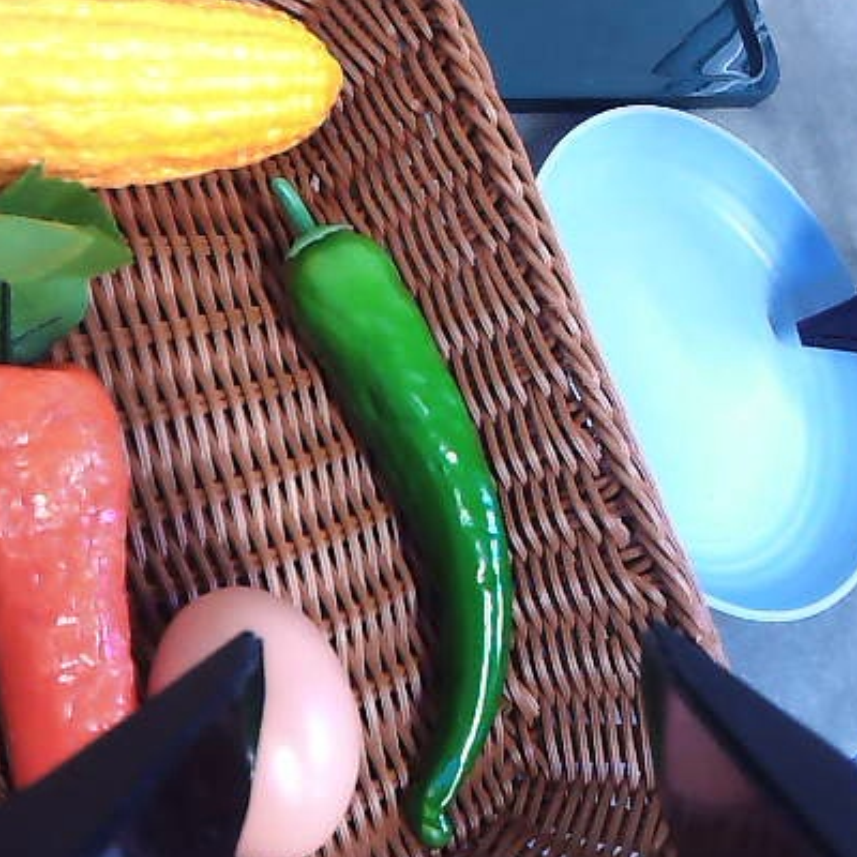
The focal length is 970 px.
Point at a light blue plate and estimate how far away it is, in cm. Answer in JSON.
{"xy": [699, 253], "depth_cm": 42.2}
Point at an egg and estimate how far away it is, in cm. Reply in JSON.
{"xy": [307, 761], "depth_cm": 21.1}
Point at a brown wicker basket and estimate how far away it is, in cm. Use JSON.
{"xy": [256, 493], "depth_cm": 26.0}
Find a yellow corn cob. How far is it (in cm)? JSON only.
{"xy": [112, 86], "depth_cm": 22.1}
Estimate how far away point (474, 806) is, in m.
0.277
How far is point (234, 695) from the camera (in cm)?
10.6
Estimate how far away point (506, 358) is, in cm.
28.2
